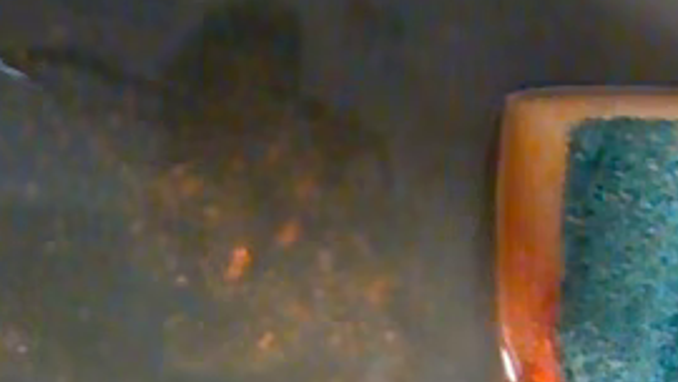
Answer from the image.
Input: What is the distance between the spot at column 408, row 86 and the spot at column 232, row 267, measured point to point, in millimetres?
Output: approximately 42 mm
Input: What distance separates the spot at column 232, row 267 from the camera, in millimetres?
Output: approximately 137 mm
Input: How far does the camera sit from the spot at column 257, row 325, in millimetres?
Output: approximately 139 mm
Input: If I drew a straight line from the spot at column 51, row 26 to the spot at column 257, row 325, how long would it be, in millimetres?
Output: approximately 60 mm
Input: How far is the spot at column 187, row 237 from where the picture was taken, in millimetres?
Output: approximately 135 mm
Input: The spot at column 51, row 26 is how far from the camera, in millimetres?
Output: approximately 127 mm
